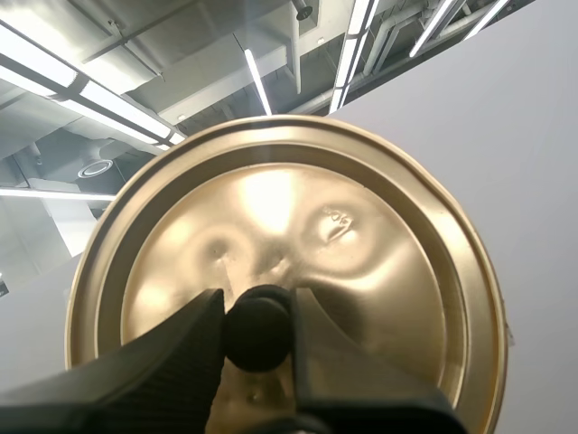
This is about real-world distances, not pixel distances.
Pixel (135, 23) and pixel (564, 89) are 250 cm apart.
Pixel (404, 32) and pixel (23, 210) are 389 cm apart.
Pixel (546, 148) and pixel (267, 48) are 285 cm apart.
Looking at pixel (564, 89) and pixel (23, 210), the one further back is pixel (23, 210).
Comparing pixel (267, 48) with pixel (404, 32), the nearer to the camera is pixel (267, 48).
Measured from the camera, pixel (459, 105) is 51 cm away.
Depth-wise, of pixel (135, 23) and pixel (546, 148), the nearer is pixel (546, 148).
